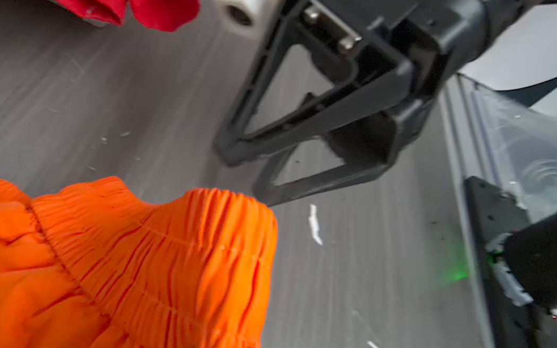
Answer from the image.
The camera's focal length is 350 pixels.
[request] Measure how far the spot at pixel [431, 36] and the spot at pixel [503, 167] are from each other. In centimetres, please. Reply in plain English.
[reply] Approximately 39.3 centimeters.
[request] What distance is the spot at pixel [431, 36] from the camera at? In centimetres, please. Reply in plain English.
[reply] I'd say 15.5 centimeters.
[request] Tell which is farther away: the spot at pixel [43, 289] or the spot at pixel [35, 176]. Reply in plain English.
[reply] The spot at pixel [35, 176] is deeper.
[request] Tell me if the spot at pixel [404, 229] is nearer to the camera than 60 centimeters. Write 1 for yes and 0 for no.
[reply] 1
